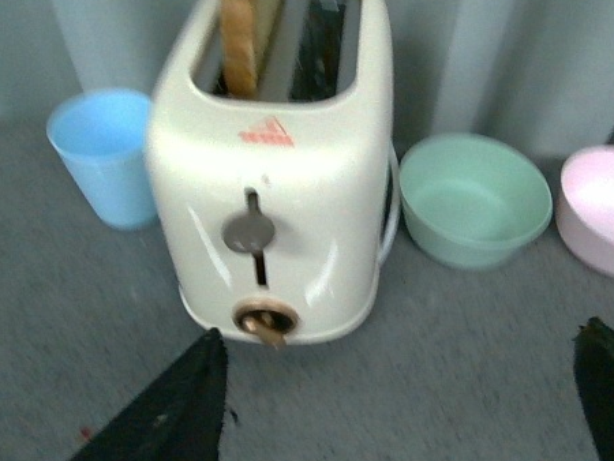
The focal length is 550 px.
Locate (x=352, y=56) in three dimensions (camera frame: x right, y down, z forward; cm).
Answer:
(2.7, -10.1, 31.4)

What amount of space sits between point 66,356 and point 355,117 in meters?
0.249

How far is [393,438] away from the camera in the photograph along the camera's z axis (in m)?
0.337

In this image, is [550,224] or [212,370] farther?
[550,224]

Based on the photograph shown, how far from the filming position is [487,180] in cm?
47.4

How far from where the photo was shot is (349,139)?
0.265 metres

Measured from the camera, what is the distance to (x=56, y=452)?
0.328 meters

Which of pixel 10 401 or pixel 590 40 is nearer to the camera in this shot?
pixel 10 401

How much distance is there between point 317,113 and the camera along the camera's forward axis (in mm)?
274

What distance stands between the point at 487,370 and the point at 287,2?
282 mm

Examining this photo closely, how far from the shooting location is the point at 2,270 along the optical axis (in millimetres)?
416

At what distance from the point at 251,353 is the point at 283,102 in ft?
0.580

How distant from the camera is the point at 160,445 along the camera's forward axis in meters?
0.072

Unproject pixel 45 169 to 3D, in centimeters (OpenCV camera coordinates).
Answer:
(-22.9, -5.3, 49.3)

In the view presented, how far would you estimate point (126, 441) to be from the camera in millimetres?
70

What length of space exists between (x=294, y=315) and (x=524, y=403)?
0.550ft

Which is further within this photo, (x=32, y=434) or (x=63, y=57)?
(x=63, y=57)
